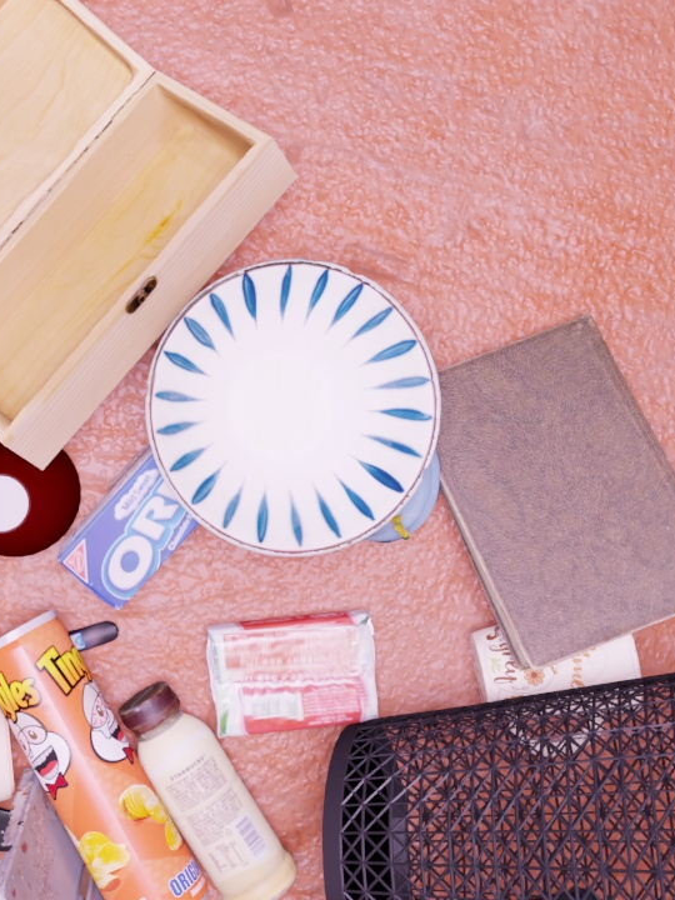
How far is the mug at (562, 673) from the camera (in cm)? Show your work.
Endpoints: (476, 665), (634, 640)
Actual span ≈ 11.1 cm
Span in the image = sqrt((634 - 476)^2 + (665 - 640)^2) = 160 px
Focal length ≈ 1150 px
Depth = focal length * actual span / span in the image = 1150 * 11.1 / 160 = 79.8 cm
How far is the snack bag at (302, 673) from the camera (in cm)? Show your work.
Endpoints: (209, 679), (375, 662)
Actual span ≈ 11.6 cm
Span in the image = sqrt((375 - 209)^2 + (679 - 662)^2) = 167 px
Depth = focal length * actual span / span in the image = 1150 * 11.6 / 167 = 79.9 cm
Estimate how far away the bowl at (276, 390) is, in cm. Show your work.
Endpoints: (293, 260), (293, 555)
Actual span ≈ 18.3 cm
Span in the image = 555 - 260 = 295 px
Depth = focal length * actual span / span in the image = 1150 * 18.3 / 295 = 71.3 cm
